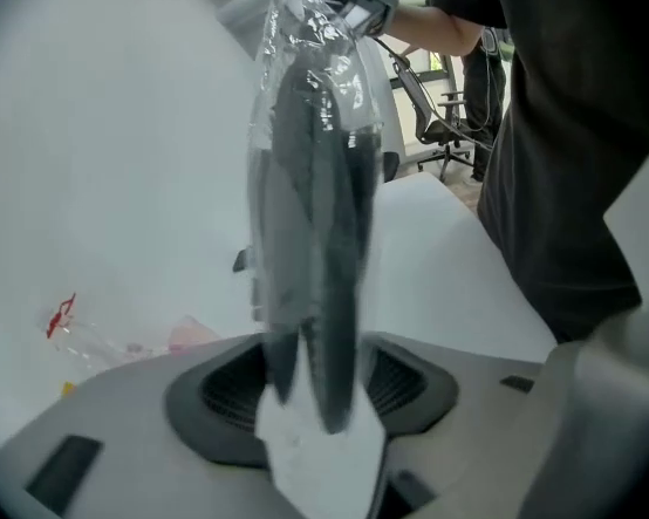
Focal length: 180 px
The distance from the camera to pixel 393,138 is 1745 mm.
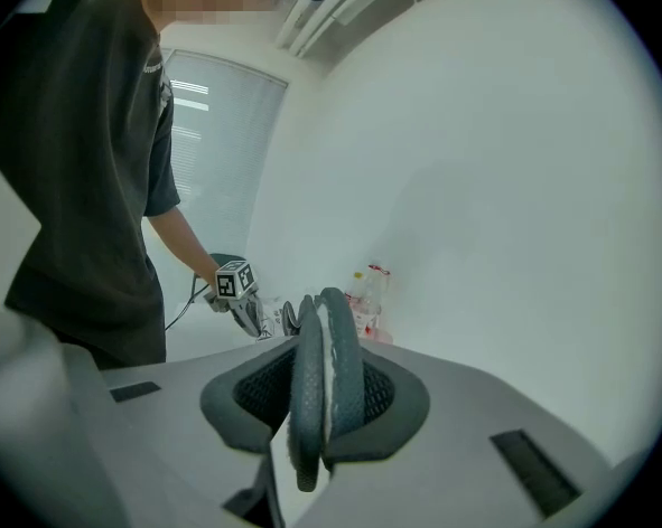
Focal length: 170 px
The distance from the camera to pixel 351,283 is 617 mm.
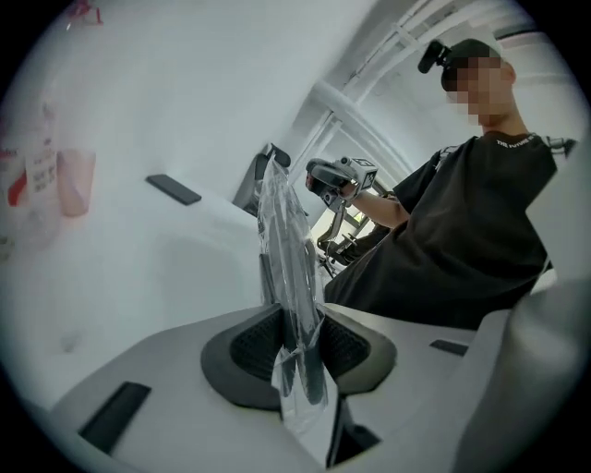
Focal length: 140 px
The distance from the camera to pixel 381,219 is 352 mm.
